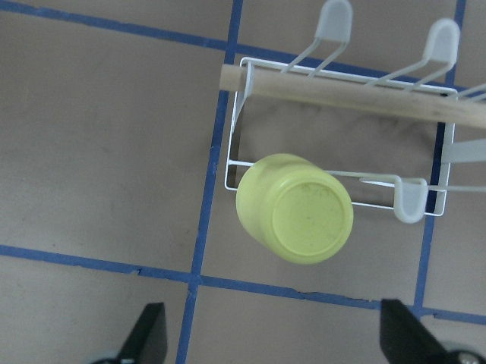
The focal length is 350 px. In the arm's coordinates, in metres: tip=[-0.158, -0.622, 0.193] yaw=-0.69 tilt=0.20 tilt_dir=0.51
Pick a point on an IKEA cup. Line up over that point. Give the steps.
IKEA cup: at (294, 208)
Spot straight below the gripper: (243, 253)
Gap right in the picture ~ 0.020 m
Gap up in the picture ~ 0.045 m
Picture right, in the arm's axes = (cos(yaw), sin(yaw)) = (cos(-0.69), sin(-0.69)) = (0.771, -0.637)
Picture up, in the arm's axes = (-sin(yaw), cos(yaw)) = (0.637, 0.771)
Move = gap right * picture right + gap up * picture up = 0.020 * (0.771, -0.637) + 0.045 * (0.637, 0.771) = (0.044, 0.022) m
New position = tip + move = (-0.158, -0.622) + (0.044, 0.022) = (-0.114, -0.600) m
Distance to move = sqrt(0.044**2 + 0.022**2) = 0.049 m
Lined up before moving (within 0.02 m)? 0.049 >= 0.02, so no
